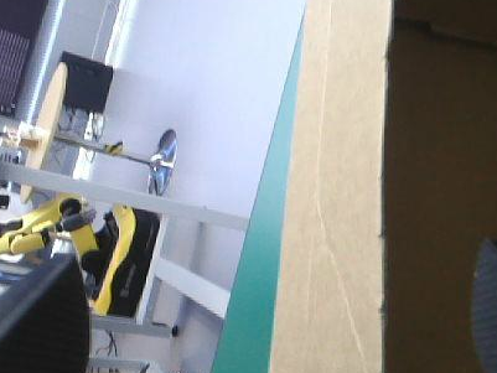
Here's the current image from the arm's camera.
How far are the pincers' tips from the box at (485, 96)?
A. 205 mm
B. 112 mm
A.
